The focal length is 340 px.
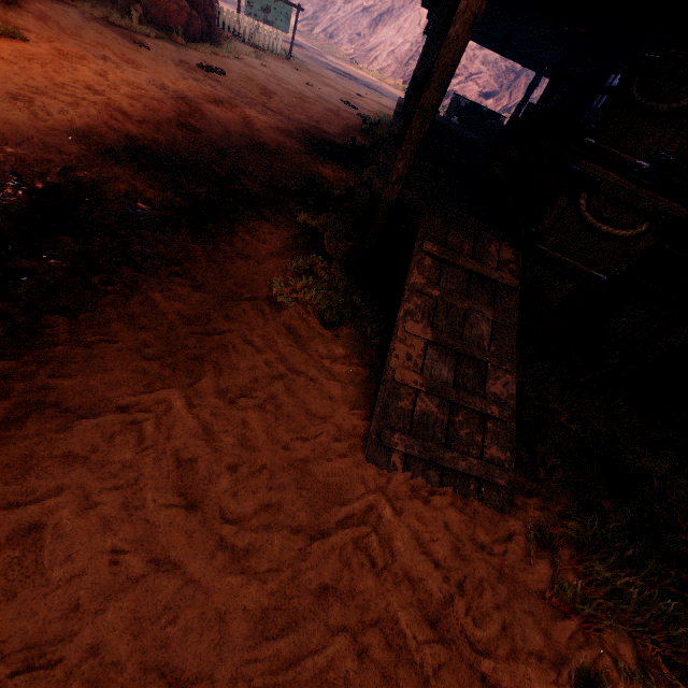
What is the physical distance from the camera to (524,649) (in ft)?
5.80

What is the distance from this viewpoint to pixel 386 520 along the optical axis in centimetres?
200

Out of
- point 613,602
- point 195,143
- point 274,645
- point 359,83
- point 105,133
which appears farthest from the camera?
point 359,83

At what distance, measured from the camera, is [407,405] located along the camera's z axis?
2469 millimetres

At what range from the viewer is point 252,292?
313cm

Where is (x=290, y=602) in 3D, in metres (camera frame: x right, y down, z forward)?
(-0.25, 1.19, 1.59)

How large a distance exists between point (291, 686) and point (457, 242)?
10.7ft

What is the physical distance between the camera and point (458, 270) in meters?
3.15

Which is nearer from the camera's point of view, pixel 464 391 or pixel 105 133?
pixel 464 391

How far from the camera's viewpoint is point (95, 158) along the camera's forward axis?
3926 mm

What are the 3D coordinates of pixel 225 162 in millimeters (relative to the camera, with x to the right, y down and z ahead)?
(-1776, -2709, 5145)

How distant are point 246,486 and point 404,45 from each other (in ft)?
172

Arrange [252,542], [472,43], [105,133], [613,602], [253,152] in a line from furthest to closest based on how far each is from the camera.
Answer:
[472,43] → [253,152] → [105,133] → [613,602] → [252,542]

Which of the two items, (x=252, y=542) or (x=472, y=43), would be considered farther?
(x=472, y=43)

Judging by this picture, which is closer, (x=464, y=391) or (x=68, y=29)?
(x=464, y=391)

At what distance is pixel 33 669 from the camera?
1.20m

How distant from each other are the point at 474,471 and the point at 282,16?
24.6 m

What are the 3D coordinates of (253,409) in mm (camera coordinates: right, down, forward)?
(-590, 422, 2234)

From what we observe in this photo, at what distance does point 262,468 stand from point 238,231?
2.76 m

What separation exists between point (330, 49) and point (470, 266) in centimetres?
5766

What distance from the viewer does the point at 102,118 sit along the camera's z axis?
477 cm

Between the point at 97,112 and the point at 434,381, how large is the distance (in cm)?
597

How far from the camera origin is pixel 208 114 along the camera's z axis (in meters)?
6.59
